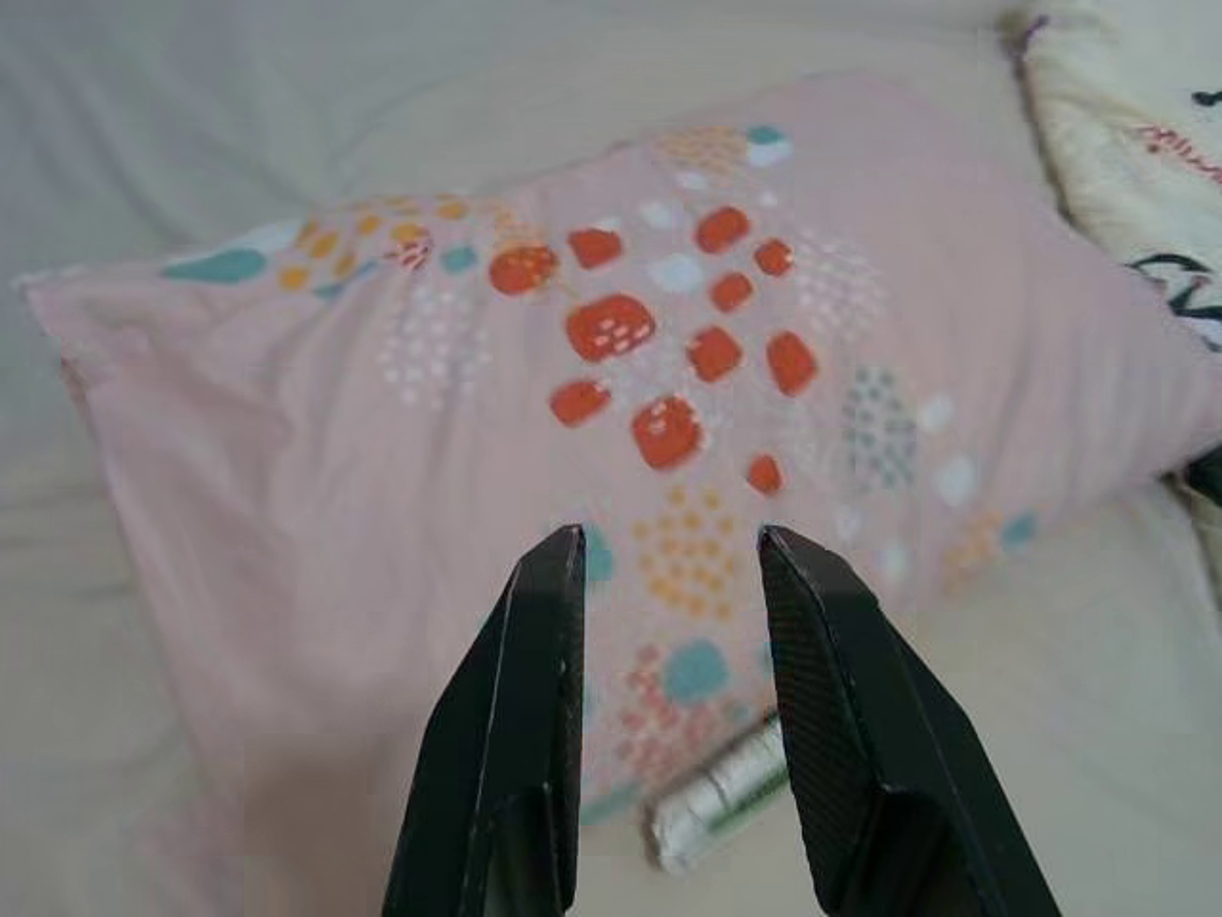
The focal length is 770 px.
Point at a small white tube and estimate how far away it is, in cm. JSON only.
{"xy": [720, 788], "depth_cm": 37.2}
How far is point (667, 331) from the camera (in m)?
0.380
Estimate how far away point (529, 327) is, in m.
0.365
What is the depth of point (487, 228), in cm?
39.3
